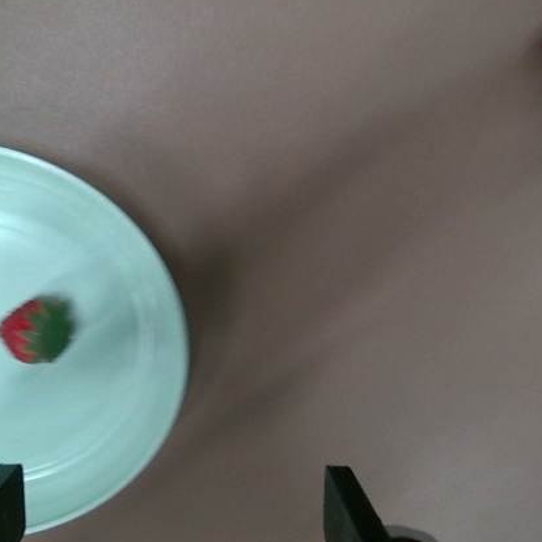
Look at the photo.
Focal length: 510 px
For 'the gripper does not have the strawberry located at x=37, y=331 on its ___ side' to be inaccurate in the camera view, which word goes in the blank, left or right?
left

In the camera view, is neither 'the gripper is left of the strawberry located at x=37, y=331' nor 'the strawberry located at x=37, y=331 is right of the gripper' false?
no

